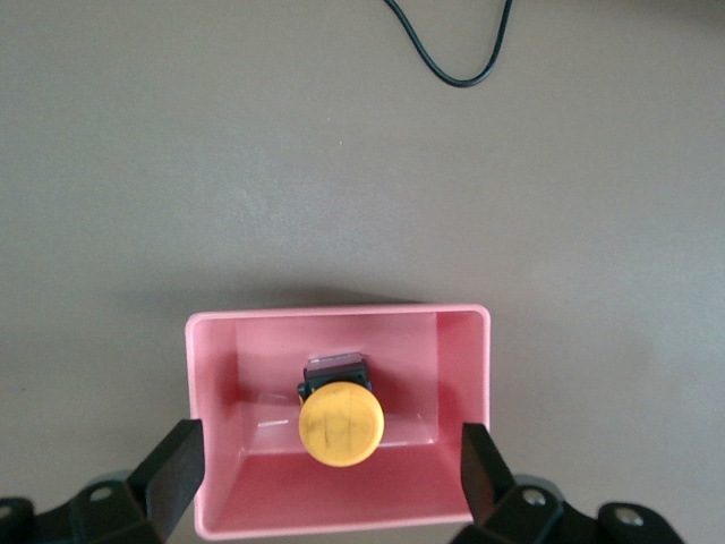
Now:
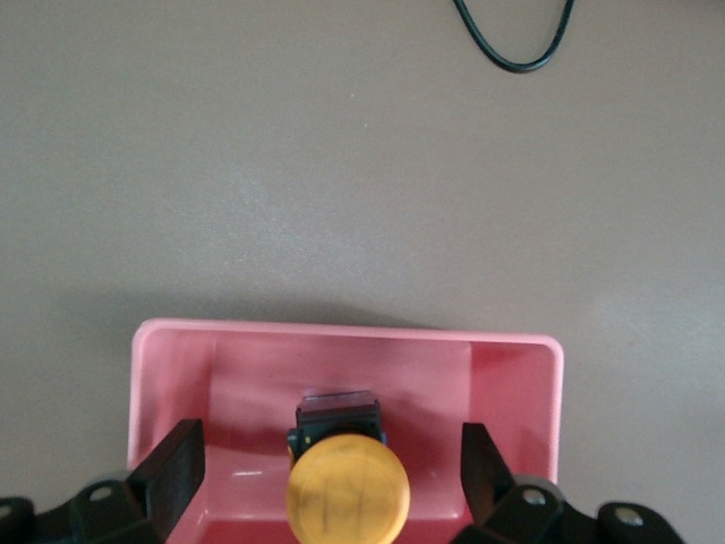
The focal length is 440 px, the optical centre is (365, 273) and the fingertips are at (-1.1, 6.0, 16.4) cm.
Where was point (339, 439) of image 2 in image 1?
[332, 385]
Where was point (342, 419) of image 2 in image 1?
[337, 374]
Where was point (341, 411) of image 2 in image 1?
[337, 368]
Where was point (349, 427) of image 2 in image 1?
[341, 378]
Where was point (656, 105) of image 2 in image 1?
[580, 105]
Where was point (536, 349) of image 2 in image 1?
[473, 314]
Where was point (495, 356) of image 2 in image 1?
[451, 320]
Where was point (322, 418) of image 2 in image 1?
[322, 374]
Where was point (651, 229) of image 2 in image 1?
[580, 207]
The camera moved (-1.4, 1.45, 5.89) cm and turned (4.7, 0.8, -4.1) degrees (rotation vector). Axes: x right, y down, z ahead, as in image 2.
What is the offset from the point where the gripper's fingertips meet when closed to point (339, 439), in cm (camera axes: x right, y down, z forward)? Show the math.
In image 1: (332, 385)
Lens distortion: small
With the camera's turn undone = (332, 385) rotated by (-4.7, -0.8, 4.1) degrees = (315, 422)
Parallax in x = 315 - 339 = -24 px
Pixels from centre = 315 - 365 = -50 px
Depth = (focal length * move right - pixels from centre * move ahead) / parallax = (440 * (-1.4) - (-50) * 5.89) / (-24) = (-616 - (-294.5)) / (-24) = -321.5 / (-24) = 13.4 cm
Right of the camera = (x - centre x) * depth / focal length = (339 - 365) * 13.4 / 440 = -0.8 cm
Down from the camera = (y - centre y) * depth / focal length = (439 - 273) * 13.4 / 440 = 5.1 cm
Offset = (right, down, depth) - fingertips = (-0.8, 5.1, 13.4) - (-1.1, 6.0, 16.4) = (0.3, -0.9, -3.0) cm
Would the fingertips close on that exact spot? maybe
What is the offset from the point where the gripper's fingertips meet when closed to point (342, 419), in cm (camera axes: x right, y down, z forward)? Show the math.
In image 1: (337, 374)
Lens distortion: small
With the camera's turn undone = (337, 374) rotated by (-4.7, -0.8, 4.1) degrees = (321, 410)
Parallax in x = 321 - 342 = -21 px
Pixels from centre = 321 - 365 = -44 px
Depth = (focal length * move right - pixels from centre * move ahead) / parallax = (440 * (-1.4) - (-44) * 5.89) / (-21) = (-616 - (-259.16)) / (-21) = -356.84 / (-21) = 17.0 cm
Right of the camera = (x - centre x) * depth / focal length = (342 - 365) * 17.0 / 440 = -0.9 cm
Down from the camera = (y - centre y) * depth / focal length = (419 - 273) * 17.0 / 440 = 5.6 cm
Offset = (right, down, depth) - fingertips = (-0.9, 5.6, 17.0) - (-1.1, 6.0, 16.4) = (0.2, -0.4, 0.6) cm
Would the fingertips close on that exact spot? maybe
